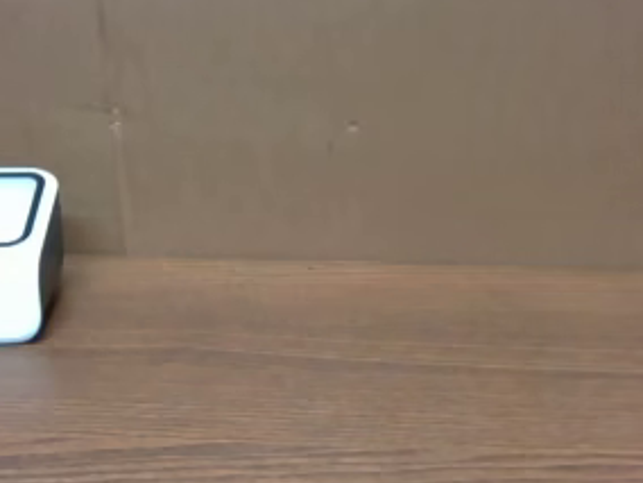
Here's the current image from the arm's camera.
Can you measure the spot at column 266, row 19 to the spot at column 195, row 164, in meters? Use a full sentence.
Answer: The spot at column 266, row 19 and the spot at column 195, row 164 sit about 0.129 m from each other.
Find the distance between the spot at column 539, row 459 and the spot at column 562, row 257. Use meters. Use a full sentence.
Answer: In the real scene, the spot at column 539, row 459 and the spot at column 562, row 257 are separated by 0.277 m, point to point.
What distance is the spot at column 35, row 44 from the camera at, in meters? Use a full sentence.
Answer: The range from the camera to the spot at column 35, row 44 is 0.580 m.
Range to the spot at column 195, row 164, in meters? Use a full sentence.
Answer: Looking through the camera, the spot at column 195, row 164 is about 0.614 m away.
